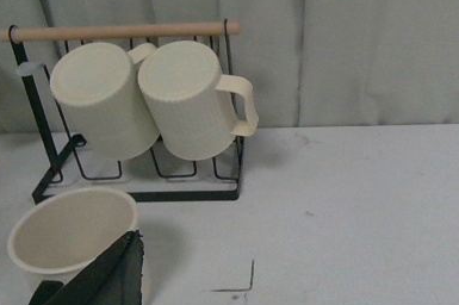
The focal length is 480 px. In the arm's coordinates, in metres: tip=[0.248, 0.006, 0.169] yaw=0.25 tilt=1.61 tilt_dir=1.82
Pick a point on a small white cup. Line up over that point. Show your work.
Small white cup: at (93, 80)
Spot straight below the gripper: below the image
Offset right in the image ≈ -0.175 m
Offset up in the image ≈ 0.312 m
Image right, in the arm's axes = (cos(yaw), sin(yaw)) = (cos(0.25), sin(0.25)) = (0.969, 0.247)
Image up, in the arm's axes = (-sin(yaw), cos(yaw)) = (-0.247, 0.969)
Move = offset right * image right + offset up * image up = -0.175 * (0.969, 0.247) + 0.312 * (-0.247, 0.969) = (-0.247, 0.259) m
Goal = tip + move = (0.248, 0.006) + (-0.247, 0.259) = (0.001, 0.265) m
Length of the move = sqrt((-0.247)^2 + 0.259^2) = 0.358 m
Lined up before the move (within 0.02 m)? 0.358 >= 0.02, so no
